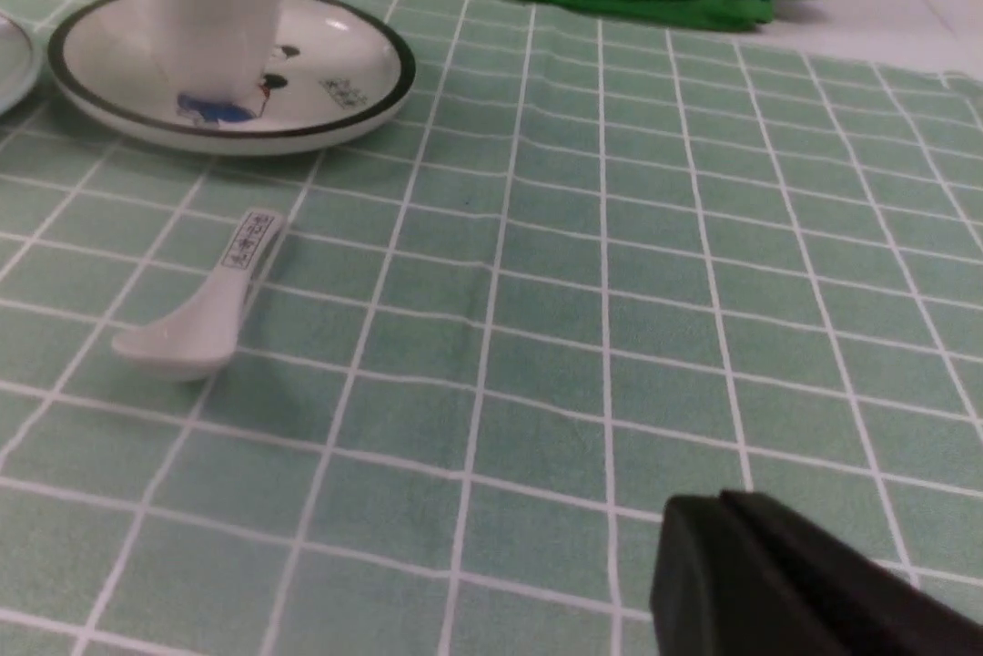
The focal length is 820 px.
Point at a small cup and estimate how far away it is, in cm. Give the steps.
Position in the image: (212, 35)
Edge pixels: (151, 51), (271, 51)
Size in the image = 271 - 151 = 120 px
True size ≈ 6.1 cm
Distance = focal length * true size / size in the image = 820 * 6.1 / 120 = 41.7 cm
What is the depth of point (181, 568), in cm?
24.3
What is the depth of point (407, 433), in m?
0.290
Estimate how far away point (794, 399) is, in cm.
32.4
